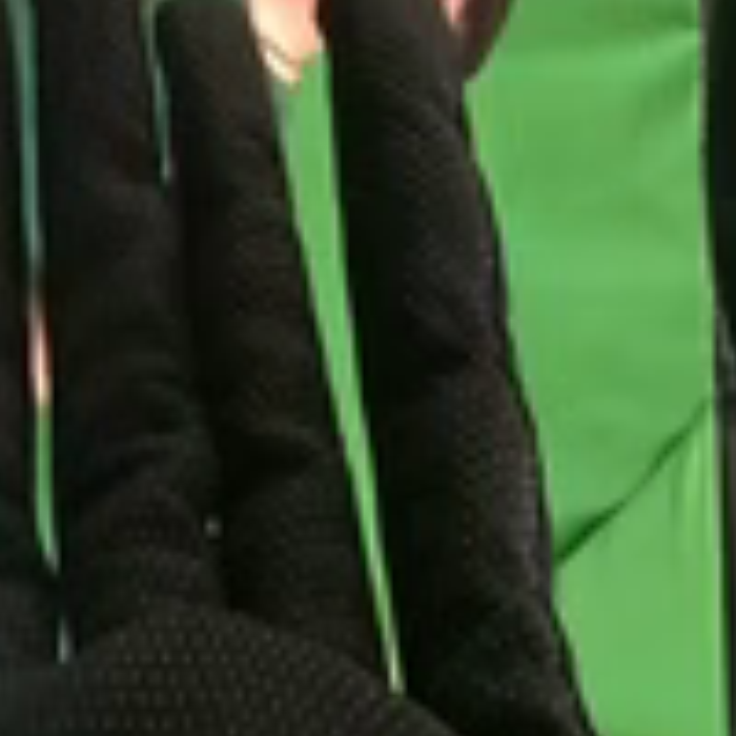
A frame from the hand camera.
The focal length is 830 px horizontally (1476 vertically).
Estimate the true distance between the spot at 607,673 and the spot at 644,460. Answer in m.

0.213 metres

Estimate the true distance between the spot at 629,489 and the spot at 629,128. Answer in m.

0.346 metres

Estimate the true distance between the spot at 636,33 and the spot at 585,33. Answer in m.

0.087 metres

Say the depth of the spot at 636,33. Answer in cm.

149.5 centimetres

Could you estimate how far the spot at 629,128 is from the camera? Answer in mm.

1497 millimetres

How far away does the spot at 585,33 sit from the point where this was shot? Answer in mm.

1486 millimetres

